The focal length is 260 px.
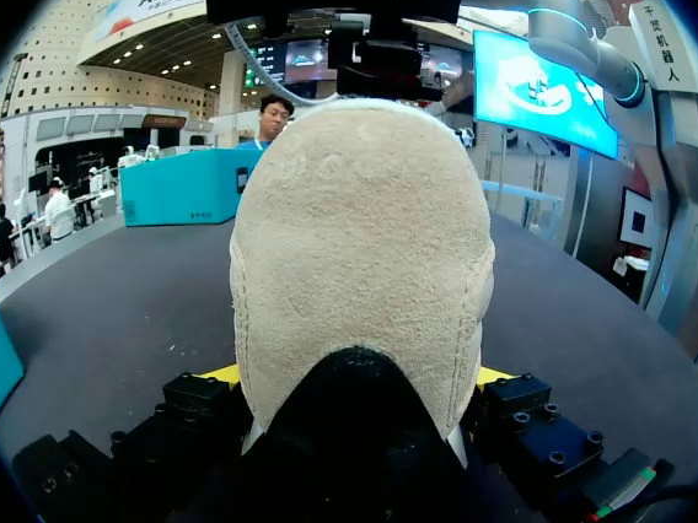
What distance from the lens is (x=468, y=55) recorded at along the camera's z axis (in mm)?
4261

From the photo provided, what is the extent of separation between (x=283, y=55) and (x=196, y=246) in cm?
701.9

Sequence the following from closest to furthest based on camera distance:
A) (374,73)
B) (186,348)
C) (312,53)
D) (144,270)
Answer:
(186,348) → (374,73) → (144,270) → (312,53)

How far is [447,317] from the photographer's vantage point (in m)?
0.053

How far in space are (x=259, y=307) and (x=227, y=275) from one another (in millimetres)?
216

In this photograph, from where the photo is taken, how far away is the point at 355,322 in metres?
0.053

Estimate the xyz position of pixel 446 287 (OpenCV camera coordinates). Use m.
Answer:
(0.021, 0.006, 0.053)

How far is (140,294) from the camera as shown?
196 mm

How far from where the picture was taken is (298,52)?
15.679ft

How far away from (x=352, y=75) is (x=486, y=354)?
0.224 m

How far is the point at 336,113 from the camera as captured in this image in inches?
1.99

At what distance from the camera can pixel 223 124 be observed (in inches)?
229.73

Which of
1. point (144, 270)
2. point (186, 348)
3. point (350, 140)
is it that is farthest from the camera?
point (144, 270)

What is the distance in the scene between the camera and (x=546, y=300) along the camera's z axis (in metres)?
0.207

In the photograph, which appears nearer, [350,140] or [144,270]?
[350,140]

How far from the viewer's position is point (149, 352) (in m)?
0.130

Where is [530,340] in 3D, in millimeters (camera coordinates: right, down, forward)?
(136, 59, 154)

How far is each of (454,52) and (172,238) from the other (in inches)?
276.59

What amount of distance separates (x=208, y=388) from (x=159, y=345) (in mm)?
116

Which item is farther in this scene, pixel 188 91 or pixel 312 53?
pixel 188 91

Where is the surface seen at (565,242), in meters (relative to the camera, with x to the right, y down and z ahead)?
(1.541, -0.144, 1.375)

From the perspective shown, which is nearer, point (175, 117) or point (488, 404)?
point (488, 404)

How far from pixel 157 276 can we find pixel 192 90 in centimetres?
860.5
